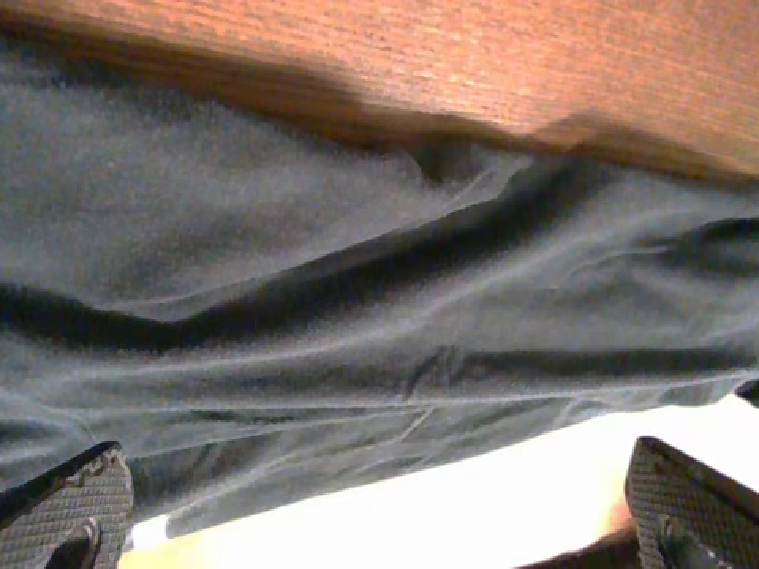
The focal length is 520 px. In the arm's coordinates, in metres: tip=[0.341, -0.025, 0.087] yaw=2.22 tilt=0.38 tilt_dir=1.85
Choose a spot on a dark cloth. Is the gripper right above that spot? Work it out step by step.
Dark cloth: pixel (555, 282)
Where the gripper would land: (283, 245)
Error right in the image ≈ 0.125 m
Error up in the image ≈ -0.049 m
Image right, in the arm's axes = (cos(yaw), sin(yaw)) = (cos(2.22), sin(2.22)) = (-0.605, 0.797)
Image up, in the arm's axes = (-sin(yaw), cos(yaw)) = (-0.797, -0.605)
Move = error right · image right + error up · image up = 0.125 · (-0.605, 0.797) + (-0.049) · (-0.797, -0.605) = (-0.037, 0.129) m
Goal = tip + move = (0.341, -0.025) + (-0.037, 0.129) = (0.304, 0.104) m
Distance to move = √((-0.037)² + 0.129²) = 0.134 m
Lined up (within 0.02 m)? 0.134 ≥ 0.02, so no
